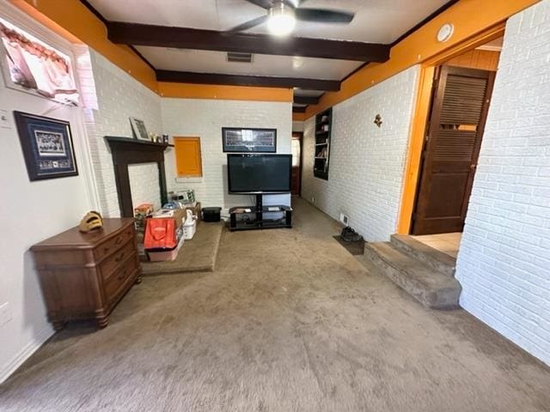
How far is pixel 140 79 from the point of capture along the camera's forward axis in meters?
3.28

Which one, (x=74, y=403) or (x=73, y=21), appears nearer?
(x=74, y=403)

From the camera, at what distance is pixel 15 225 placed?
1.46 m

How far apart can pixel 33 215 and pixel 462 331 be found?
3291 mm

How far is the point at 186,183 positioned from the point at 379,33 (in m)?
3.82

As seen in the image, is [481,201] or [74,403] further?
[481,201]

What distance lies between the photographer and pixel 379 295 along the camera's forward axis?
2.21 metres

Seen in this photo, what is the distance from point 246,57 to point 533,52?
3055mm

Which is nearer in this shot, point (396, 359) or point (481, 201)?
point (396, 359)

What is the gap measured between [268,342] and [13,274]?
1735 mm

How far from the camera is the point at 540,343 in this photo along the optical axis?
1.50m

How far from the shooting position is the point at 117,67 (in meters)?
2.65

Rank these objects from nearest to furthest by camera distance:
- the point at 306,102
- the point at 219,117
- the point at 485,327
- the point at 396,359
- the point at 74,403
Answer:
the point at 74,403, the point at 396,359, the point at 485,327, the point at 219,117, the point at 306,102

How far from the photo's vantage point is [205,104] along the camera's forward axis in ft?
13.8

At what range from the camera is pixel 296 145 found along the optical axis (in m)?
7.20

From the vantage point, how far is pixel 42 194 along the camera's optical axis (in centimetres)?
167

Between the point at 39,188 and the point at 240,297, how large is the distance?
70.3 inches

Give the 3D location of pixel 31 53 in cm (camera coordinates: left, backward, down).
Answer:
(173, -161, -108)

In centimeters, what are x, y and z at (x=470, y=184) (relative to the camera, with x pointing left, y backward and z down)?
(-251, -291, -27)

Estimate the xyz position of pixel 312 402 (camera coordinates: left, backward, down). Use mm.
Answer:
(-207, -1252, 1085)

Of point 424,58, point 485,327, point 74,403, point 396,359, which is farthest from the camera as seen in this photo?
point 424,58

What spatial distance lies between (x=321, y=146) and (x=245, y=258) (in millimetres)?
3682

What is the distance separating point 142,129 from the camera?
10.8 ft
